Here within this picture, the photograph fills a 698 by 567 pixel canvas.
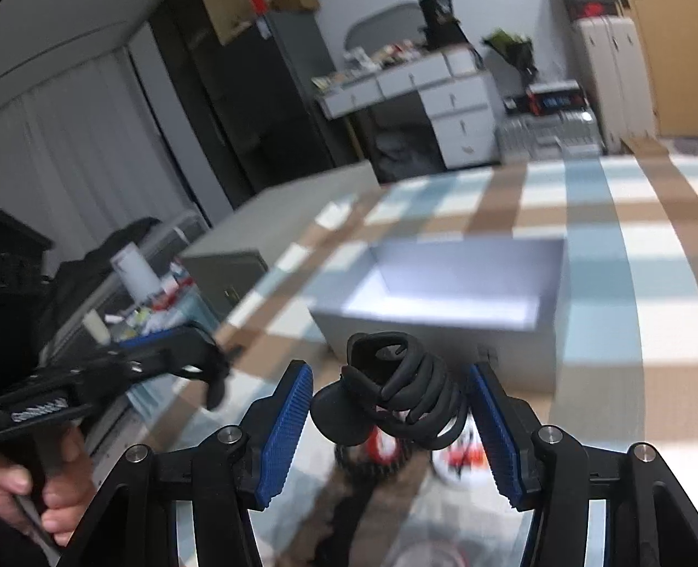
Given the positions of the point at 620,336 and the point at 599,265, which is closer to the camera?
the point at 620,336

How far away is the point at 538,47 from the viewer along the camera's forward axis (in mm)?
1343

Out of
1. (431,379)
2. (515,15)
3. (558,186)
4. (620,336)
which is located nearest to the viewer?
(431,379)

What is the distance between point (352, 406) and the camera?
117mm

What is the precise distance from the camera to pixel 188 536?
0.622ft

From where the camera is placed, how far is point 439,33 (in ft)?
4.264

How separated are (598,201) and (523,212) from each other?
0.334ft

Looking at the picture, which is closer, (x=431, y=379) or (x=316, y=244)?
(x=431, y=379)

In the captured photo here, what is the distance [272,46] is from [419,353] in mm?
2189

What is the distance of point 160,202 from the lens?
2932mm

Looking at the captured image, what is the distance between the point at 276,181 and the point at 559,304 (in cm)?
250.1

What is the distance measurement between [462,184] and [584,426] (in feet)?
1.490

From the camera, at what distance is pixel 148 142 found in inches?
107.63

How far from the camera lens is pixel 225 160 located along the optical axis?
259.1 centimetres

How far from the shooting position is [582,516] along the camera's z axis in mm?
40

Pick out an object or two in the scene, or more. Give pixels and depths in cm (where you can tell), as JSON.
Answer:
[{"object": "red-and-black bracelet", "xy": [382, 453]}, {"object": "black coiled band", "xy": [415, 404]}, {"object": "white badge", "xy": [459, 458], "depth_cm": 16.8}]

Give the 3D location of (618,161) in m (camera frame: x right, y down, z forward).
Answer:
(0.413, -0.193, 0.375)

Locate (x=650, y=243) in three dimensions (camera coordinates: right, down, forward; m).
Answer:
(0.287, -0.039, 0.226)
